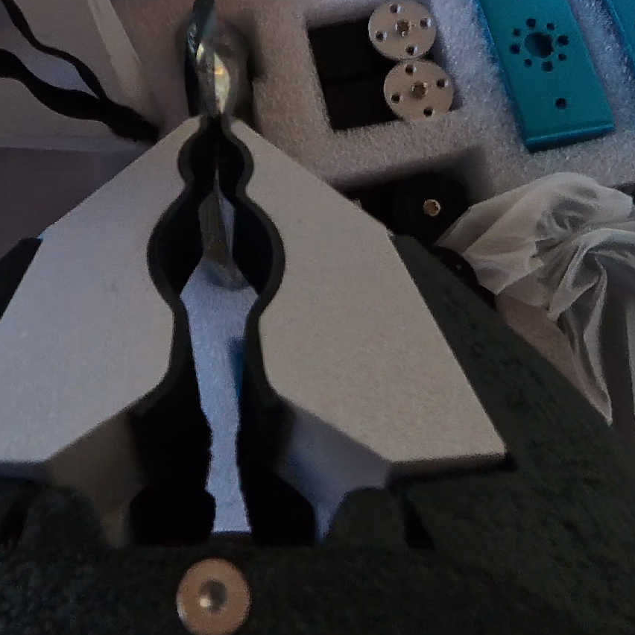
Along the camera's viewing axis, the small shiny dark plastic bag at pixel [210, 63] is 0.145 meters out.
Taking depth into account, the small shiny dark plastic bag at pixel [210, 63] and the white foam-lined box at pixel [291, 113] are 0.030 meters apart.
Straight-line distance, point [137, 18] to point [525, 214]: 0.124 meters.
Looking through the camera, the white foam-lined box at pixel [291, 113] is about 0.165 meters away.
In this image, the depth of point [278, 33] is roughly 0.166 meters.
Point [279, 36] appears at a camera distance of 0.166 meters.
